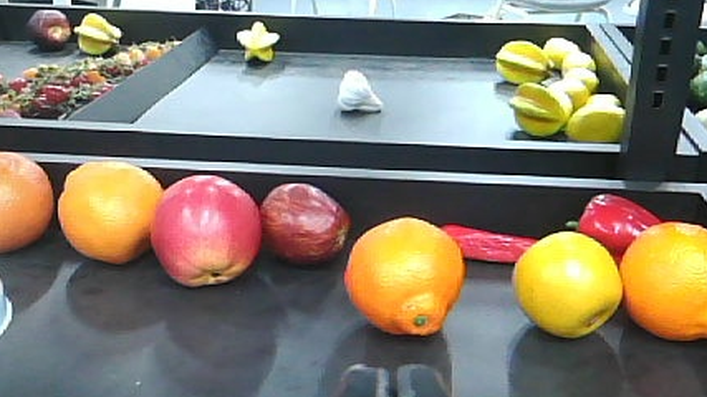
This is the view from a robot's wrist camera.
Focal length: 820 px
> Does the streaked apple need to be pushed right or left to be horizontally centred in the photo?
Right
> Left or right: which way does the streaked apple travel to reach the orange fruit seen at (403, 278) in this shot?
Right
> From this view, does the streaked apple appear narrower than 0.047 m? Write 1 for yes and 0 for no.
0
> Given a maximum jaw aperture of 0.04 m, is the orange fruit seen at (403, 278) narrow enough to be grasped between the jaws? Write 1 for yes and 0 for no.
0
